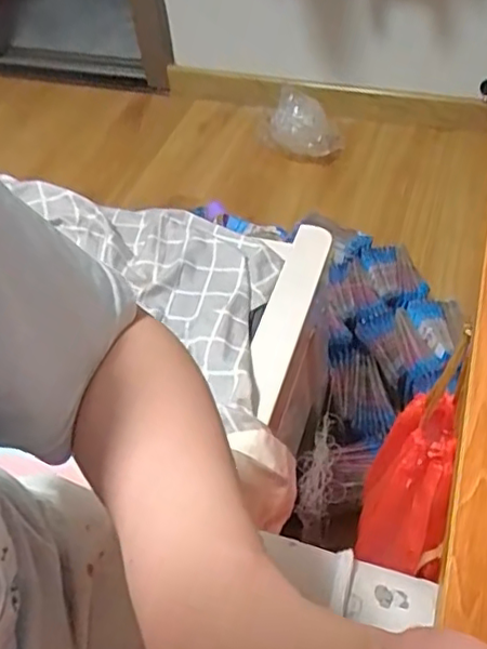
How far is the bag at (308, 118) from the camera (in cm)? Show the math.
Opposite edges: (271, 110), (341, 146)
True size: about 21.1 cm
Apparent size = sqrt((341 - 271)^2 + (146 - 110)^2) = 79 px
Focal length: about 640 px
Distance = focal length * true size / apparent size = 640 * 21.1 / 79 = 170.9 cm
